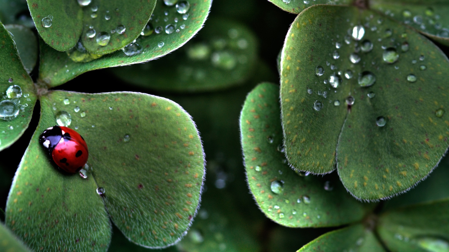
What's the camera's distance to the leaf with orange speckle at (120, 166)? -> Maybe 0.050 m.
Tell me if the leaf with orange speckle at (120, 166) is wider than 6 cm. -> No.
